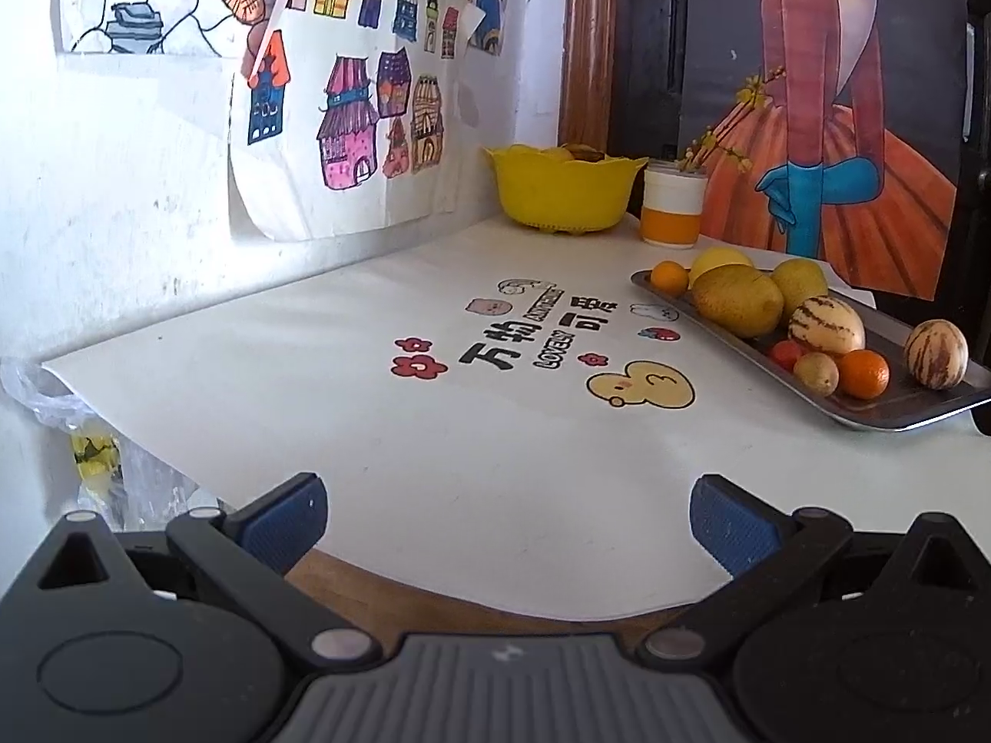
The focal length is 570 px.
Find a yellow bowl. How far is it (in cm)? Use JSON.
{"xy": [548, 190], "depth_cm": 66.1}
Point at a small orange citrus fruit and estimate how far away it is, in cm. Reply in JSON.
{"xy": [864, 371], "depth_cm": 29.7}
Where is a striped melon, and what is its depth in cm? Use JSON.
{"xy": [936, 350], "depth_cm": 30.1}
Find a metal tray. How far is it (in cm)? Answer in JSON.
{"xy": [928, 406], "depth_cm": 26.8}
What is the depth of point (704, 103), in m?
0.933
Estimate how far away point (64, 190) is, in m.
0.212
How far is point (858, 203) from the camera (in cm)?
91.1
